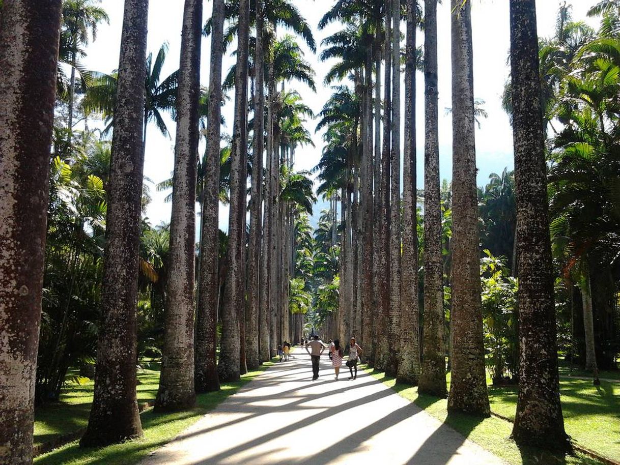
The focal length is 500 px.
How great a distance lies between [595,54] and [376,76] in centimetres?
1235

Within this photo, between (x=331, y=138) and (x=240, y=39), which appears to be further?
(x=331, y=138)

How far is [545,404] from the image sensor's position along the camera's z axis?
7.71m

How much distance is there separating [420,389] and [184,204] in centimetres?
842

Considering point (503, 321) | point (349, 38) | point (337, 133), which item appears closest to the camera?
point (503, 321)

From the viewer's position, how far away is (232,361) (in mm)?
18844

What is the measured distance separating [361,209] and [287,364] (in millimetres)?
11706

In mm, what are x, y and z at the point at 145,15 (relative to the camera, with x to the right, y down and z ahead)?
(-3039, -4016, 9305)

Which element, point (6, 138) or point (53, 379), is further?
point (53, 379)

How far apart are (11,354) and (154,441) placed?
4014 millimetres

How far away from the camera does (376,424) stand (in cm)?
1005

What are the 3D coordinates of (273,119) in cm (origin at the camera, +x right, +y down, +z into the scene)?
(-269, -827, 3681)

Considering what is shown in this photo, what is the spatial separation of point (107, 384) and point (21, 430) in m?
3.44

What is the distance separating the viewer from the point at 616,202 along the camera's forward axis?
512 inches

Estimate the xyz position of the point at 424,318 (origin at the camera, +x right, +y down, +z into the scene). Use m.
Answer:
(3.36, 2.54, 14.82)

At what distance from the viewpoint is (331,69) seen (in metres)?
32.2

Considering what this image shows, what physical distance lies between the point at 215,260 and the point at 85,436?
8.46 m

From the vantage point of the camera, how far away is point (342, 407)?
12.3 m

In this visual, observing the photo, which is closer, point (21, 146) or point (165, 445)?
point (21, 146)

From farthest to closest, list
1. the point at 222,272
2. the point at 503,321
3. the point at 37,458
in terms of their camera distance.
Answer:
the point at 222,272
the point at 503,321
the point at 37,458

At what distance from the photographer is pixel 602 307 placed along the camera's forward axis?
88.1ft

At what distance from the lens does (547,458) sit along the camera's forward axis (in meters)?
7.13

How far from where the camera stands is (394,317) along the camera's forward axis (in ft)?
69.1
